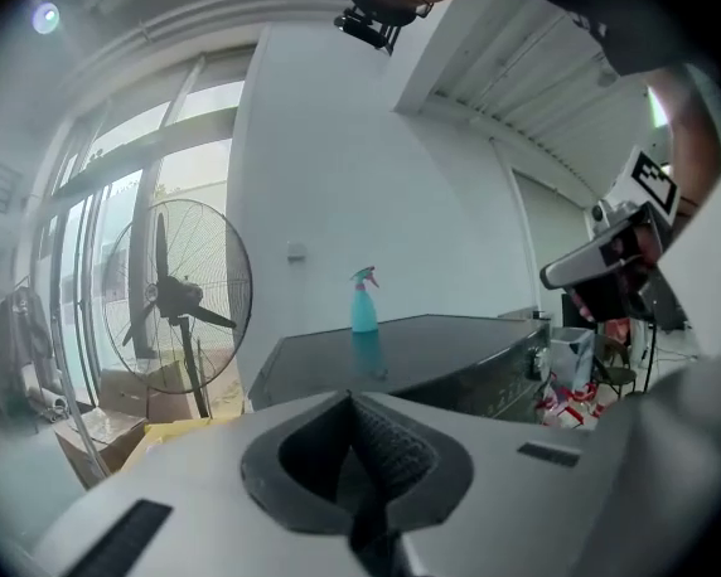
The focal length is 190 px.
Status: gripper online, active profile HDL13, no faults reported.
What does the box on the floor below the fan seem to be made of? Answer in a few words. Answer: Brown cardboard
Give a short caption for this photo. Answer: Spray bottle on a dark tabletop
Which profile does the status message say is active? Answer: The active profile is HDL13.
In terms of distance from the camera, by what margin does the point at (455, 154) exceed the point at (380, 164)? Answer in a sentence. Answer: Taking the point at (380, 164) as the reference, the point at (455, 154) is farther away by 21.0 centimeters.
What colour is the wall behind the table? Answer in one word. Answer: White
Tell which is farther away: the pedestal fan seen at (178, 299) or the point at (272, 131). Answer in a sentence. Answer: Given the pedestal fan seen at (178, 299) and the point at (272, 131), the farther one from the lens is the point at (272, 131).
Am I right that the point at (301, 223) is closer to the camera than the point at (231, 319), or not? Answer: No
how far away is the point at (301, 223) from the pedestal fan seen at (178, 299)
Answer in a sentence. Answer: The real-world distance between the pedestal fan seen at (178, 299) and the point at (301, 223) is approximately 70.3 centimeters.
